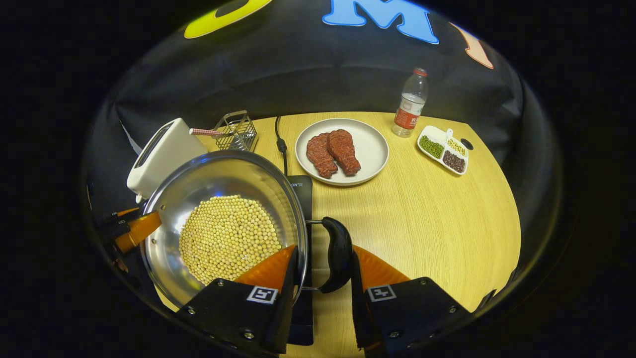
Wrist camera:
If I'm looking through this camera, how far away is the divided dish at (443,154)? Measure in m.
The camera is 0.320 m from the divided dish at (443,154).
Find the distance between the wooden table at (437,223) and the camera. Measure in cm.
Roughly 24.7 cm.
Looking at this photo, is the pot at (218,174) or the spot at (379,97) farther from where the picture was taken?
The farther one is the spot at (379,97).
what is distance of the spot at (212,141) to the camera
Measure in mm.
426 mm, roughly.
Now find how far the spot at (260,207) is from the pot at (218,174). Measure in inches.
I get 3.8 in.
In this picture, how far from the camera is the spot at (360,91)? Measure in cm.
I'd say 41.0 cm.
